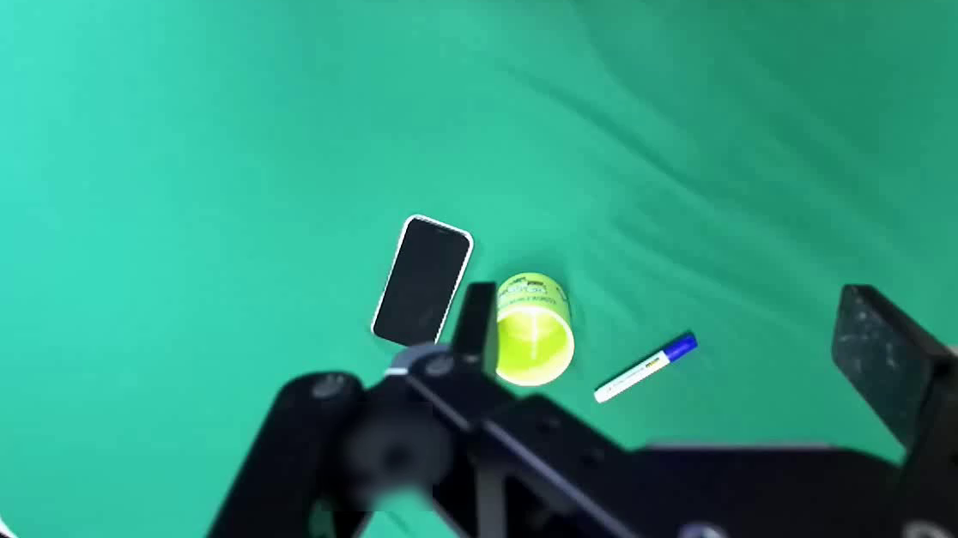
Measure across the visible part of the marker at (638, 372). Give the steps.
Physical size ~ 13.7 cm
Edge pixels: (595, 399), (695, 337)
Size in the image = sqrt((695 - 595)**2 + (399 - 337)**2) = 118 px
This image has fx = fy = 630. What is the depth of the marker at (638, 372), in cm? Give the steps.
Depth = focal length * physical size / size in the image = 630 * 13.7 / 118 = 73.1 cm
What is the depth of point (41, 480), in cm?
75.3
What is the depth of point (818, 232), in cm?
68.9
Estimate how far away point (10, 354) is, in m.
0.705
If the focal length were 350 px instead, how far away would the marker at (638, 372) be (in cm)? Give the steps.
Depth = focal length * physical size / size in the image = 350 * 13.7 / 118 = 40.6 cm
